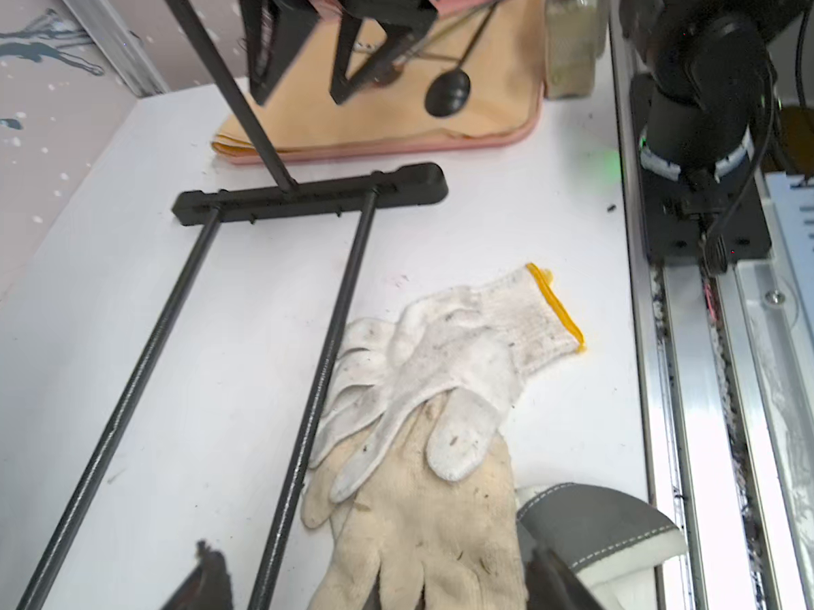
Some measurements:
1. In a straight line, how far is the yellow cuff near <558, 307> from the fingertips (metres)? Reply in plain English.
roughly 0.273 m
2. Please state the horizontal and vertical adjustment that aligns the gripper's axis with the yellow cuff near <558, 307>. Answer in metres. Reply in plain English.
In the gripper frame, pointing the fingers straight at the yellow cuff near <558, 307> calls for a shift of 0.133 m to the right and 0.061 m down.
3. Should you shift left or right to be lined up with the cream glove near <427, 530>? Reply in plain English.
Hmm, right.
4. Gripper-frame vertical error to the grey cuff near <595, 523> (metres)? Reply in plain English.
The TCP, moving up or down in the gripper's frame to center on the grey cuff near <595, 523>, needs to go 0.109 m down.
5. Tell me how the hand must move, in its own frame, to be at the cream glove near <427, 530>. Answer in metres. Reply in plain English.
Measured from the fingertips in the gripper frame, the cream glove near <427, 530> lies 0.031 m to the right, 0.132 m down and 0.113 m forward.
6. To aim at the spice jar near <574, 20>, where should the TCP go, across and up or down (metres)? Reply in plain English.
Move 0.171 m to the right and 0.115 m up.
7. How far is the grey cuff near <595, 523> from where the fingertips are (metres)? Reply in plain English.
The grey cuff near <595, 523> is 0.186 m away.
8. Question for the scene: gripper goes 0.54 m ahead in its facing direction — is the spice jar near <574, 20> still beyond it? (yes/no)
No
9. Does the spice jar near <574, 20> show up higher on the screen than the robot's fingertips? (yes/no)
Yes.
